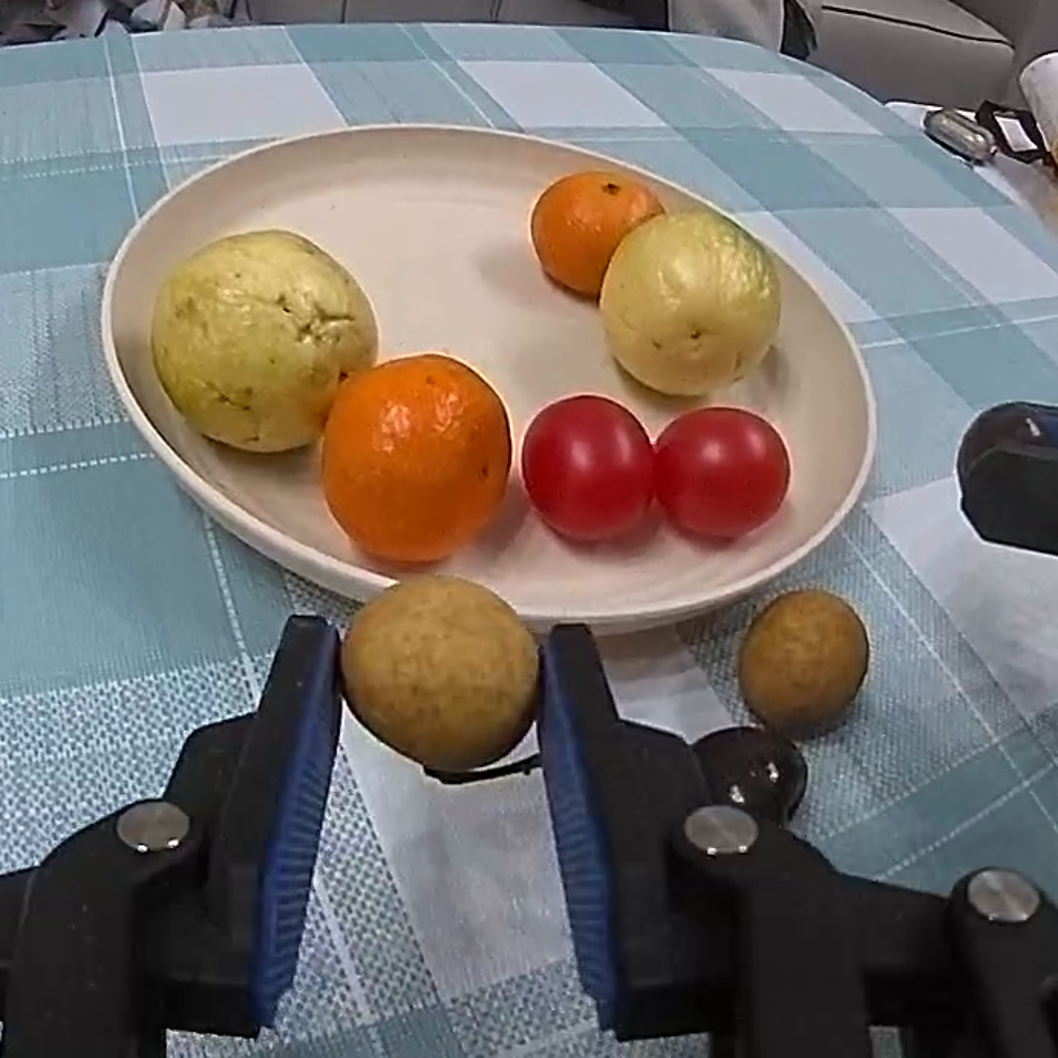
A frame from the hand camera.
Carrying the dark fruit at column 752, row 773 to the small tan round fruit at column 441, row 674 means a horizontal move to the left in the frame.
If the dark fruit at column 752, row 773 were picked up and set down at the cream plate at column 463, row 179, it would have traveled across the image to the left.
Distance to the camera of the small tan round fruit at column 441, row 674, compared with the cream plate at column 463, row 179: closer.
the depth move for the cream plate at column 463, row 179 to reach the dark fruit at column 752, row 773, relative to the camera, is closer
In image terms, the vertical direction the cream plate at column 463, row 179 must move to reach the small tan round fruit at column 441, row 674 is down.
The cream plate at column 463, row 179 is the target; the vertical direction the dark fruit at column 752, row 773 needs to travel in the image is up.
